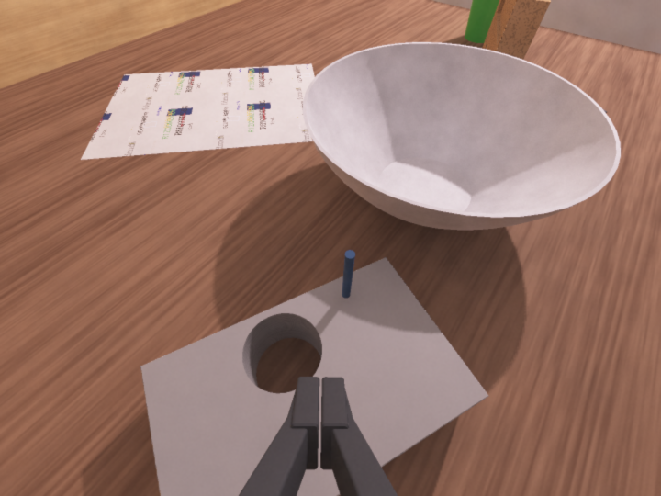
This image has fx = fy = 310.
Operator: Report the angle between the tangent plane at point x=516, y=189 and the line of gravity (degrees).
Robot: 43°
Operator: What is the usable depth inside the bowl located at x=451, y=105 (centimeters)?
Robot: 9.3 centimeters
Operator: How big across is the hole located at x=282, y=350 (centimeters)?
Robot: 4.9 centimeters
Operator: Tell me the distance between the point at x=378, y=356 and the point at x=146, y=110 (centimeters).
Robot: 45.2 centimeters
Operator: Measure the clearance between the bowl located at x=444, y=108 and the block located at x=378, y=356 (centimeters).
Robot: 3.3 centimeters
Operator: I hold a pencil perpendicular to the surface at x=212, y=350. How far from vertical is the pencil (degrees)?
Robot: 0°
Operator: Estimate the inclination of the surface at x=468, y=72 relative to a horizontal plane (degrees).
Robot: 60°
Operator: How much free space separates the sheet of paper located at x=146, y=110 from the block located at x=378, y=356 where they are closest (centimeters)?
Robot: 21.5 centimeters
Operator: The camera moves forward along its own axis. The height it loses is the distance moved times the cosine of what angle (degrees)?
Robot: 36°
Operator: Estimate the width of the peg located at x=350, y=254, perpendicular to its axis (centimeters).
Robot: 0.6 centimeters
